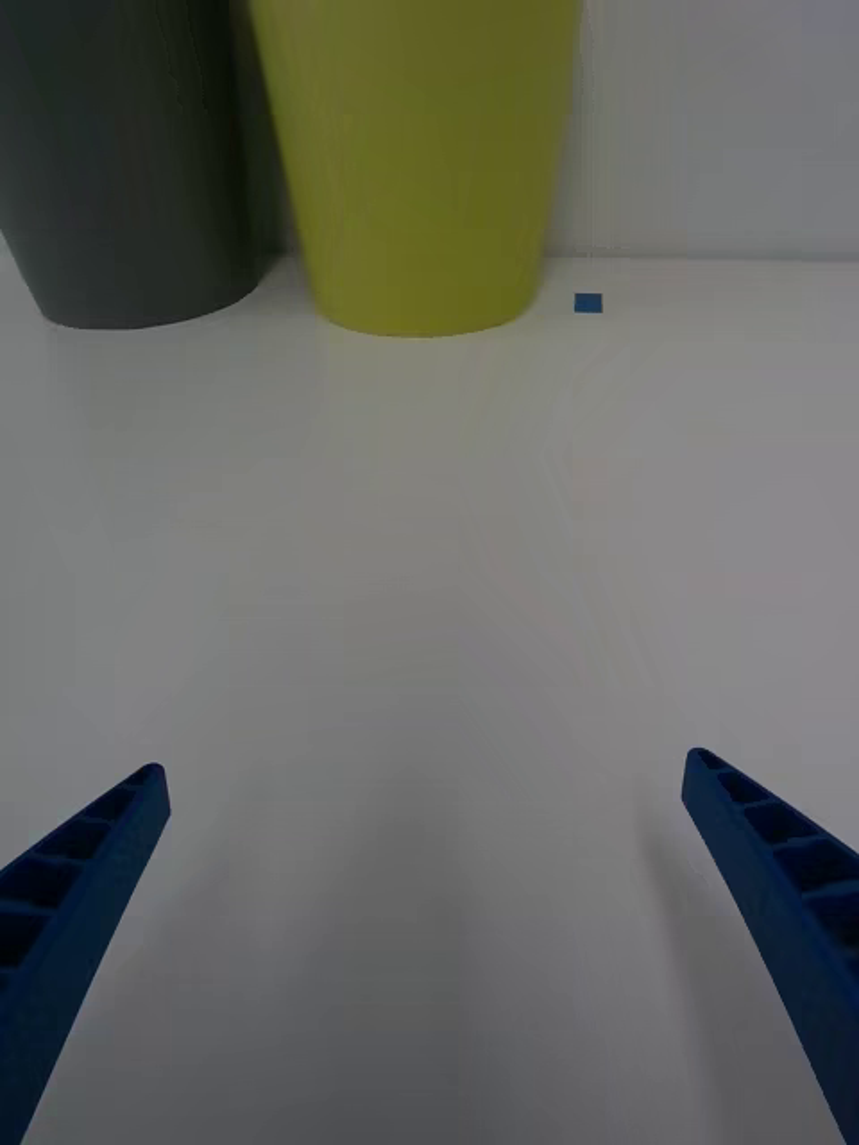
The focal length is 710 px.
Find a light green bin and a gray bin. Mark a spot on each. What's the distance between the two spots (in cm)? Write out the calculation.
Light green bin: at (421, 161), depth ≈ 37.2 cm
Gray bin: at (124, 161), depth ≈ 40.3 cm
Difference across the image ≈ 17.3 cm
Depth difference = 40.3 - 37.2 = 3.1 cm
Total distance = √(difference across the image² + depth difference²) = √(17.3² + 3.1²) = 17.6 cm
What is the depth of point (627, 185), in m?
0.522
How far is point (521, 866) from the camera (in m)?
0.175
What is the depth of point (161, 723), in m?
0.211
